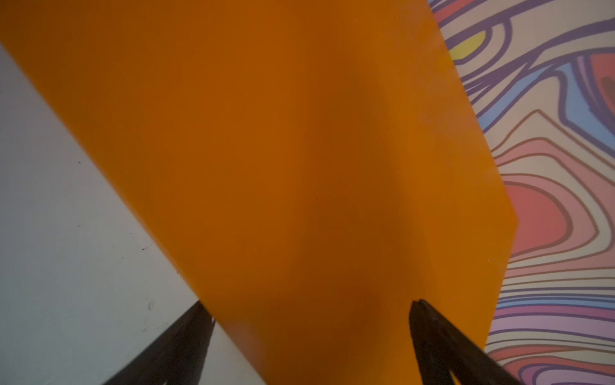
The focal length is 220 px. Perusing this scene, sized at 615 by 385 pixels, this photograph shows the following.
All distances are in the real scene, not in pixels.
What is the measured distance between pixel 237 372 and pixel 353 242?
157 millimetres

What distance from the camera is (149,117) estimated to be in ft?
0.220

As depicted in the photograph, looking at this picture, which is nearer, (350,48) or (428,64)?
(350,48)

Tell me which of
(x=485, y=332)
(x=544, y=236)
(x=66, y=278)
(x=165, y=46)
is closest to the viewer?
(x=165, y=46)

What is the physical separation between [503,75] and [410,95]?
107mm

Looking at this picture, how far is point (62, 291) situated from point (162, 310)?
57 mm

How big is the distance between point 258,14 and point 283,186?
0.072 metres

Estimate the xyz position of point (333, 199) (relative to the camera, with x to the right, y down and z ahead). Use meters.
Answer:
(0.013, 0.004, 0.104)

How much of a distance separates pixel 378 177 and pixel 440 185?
0.222 feet

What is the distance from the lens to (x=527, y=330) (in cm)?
29.7

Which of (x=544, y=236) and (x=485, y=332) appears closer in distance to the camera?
(x=485, y=332)

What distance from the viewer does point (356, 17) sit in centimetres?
12.9

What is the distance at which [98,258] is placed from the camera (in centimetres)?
14.2

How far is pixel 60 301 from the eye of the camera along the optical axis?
0.429 feet

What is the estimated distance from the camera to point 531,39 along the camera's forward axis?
164mm

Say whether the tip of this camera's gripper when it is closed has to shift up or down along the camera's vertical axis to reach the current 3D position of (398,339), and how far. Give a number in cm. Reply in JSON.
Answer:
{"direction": "down", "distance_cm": 2.2}

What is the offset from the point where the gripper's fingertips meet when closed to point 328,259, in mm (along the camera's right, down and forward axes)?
(9, -21, 1)

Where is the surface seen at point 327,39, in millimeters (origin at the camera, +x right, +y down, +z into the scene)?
(11, -77, 119)

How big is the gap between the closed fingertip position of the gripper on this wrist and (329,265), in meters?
0.021

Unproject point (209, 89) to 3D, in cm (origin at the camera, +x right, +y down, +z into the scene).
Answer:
(-3.6, -3.4, 7.8)

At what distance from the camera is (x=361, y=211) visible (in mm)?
113

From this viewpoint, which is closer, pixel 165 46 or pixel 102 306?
pixel 165 46

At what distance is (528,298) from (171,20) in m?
0.425

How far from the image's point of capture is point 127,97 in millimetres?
65

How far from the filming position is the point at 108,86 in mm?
63

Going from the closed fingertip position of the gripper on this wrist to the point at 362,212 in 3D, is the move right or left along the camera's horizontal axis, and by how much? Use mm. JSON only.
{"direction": "right", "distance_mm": 29}

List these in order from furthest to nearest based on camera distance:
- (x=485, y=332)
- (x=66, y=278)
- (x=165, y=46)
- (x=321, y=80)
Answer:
(x=485, y=332), (x=66, y=278), (x=321, y=80), (x=165, y=46)
